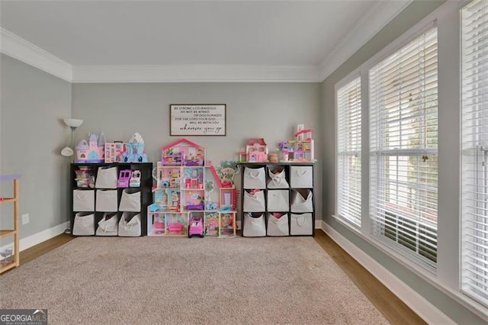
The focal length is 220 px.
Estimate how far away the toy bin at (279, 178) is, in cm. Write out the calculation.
Edge pixels: (267, 185), (289, 185)
Physical size ≈ 30.0 cm
Size in the image = 289 - 267 = 22 px
Depth = focal length × physical size / size in the image = 220 × 30.0 / 22 = 300.0 cm
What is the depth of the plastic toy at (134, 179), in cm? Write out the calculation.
Edge pixels: (135, 170), (134, 187)
Physical size ≈ 24.3 cm
Size in the image = √((135 - 134)² + (187 - 170)²) = 17 px
Depth = focal length × physical size / size in the image = 220 × 24.3 / 17 = 314.5 cm
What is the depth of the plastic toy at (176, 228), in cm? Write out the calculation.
Edge pixels: (168, 227), (183, 227)
Physical size ≈ 22.3 cm
Size in the image = 183 - 168 = 15 px
Depth = focal length × physical size / size in the image = 220 × 22.3 / 15 = 327.1 cm
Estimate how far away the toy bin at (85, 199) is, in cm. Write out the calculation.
Edge pixels: (83, 189), (83, 211)
Physical size ≈ 30.2 cm
Size in the image = 211 - 189 = 22 px
Depth = focal length × physical size / size in the image = 220 × 30.2 / 22 = 302.0 cm
